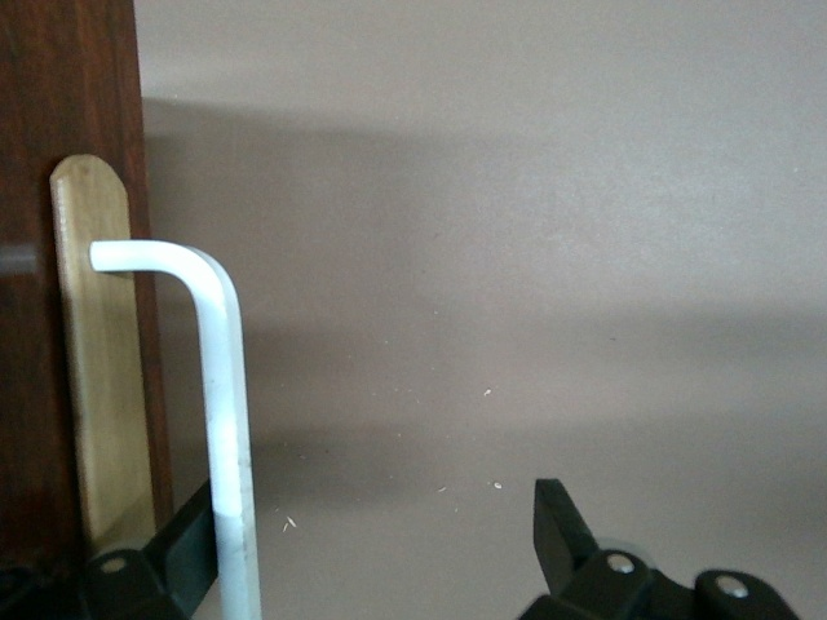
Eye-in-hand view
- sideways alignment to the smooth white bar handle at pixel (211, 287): 3.6cm left
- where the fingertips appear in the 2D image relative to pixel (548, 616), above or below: above
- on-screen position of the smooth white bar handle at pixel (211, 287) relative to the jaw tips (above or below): above
